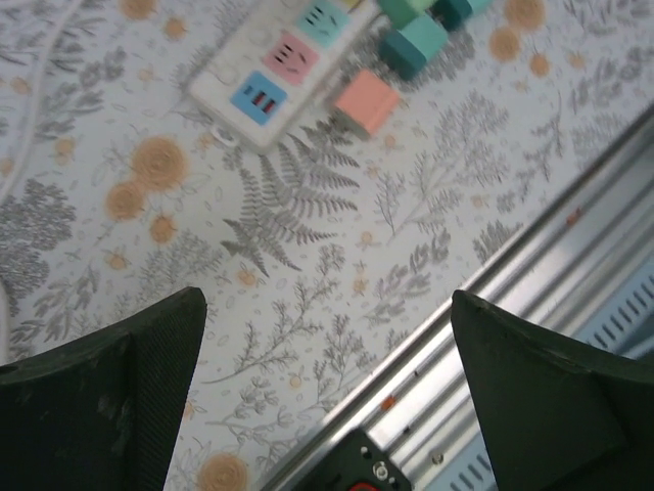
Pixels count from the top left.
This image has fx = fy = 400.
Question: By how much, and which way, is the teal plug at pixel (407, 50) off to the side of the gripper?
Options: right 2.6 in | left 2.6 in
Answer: right 2.6 in

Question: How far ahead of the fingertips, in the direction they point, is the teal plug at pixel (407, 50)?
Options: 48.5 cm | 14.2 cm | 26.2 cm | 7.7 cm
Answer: 26.2 cm

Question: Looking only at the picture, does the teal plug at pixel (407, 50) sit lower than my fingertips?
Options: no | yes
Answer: no

